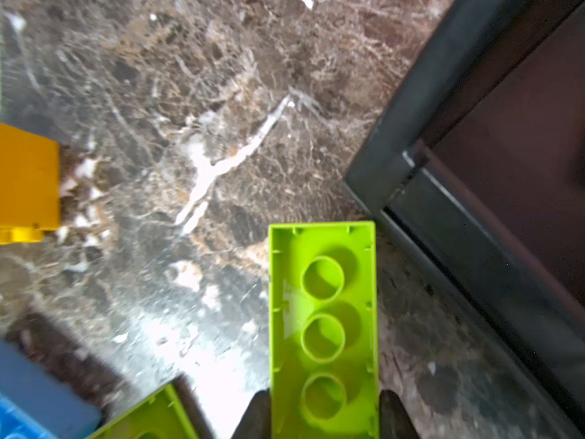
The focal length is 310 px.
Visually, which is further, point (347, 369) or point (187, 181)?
point (187, 181)

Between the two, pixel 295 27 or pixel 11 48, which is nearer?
pixel 295 27

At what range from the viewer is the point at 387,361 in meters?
0.115

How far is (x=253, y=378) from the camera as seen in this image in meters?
0.126

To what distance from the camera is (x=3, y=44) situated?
0.166m

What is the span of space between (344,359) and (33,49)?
0.194m

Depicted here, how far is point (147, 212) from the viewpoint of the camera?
0.468 feet

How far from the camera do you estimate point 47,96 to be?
159 mm

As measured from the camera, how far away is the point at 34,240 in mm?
144

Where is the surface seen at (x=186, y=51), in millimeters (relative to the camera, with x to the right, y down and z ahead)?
(-46, -70, 144)

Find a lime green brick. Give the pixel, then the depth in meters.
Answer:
[322,328], 0.091 meters

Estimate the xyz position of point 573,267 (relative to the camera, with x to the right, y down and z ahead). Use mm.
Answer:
(101, 16, 100)

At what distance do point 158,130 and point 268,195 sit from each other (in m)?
0.058

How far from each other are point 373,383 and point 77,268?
0.450ft

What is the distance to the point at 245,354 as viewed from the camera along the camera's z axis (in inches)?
5.03

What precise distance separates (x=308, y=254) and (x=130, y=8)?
0.459ft

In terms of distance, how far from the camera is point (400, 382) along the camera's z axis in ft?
0.372
